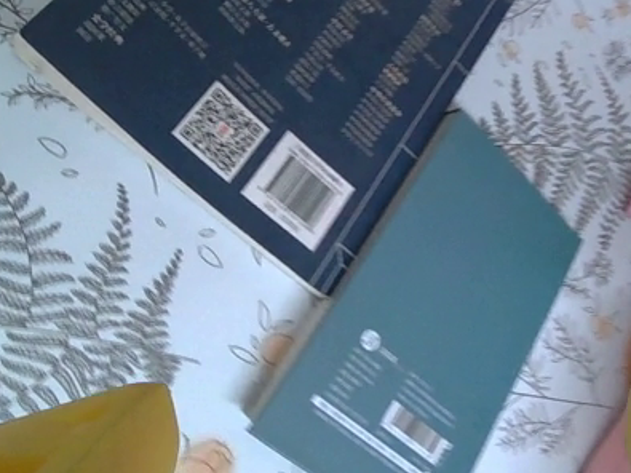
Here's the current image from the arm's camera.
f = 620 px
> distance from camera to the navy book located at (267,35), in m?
0.220
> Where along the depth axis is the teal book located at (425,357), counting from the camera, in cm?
23.9
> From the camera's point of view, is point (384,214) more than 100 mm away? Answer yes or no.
yes
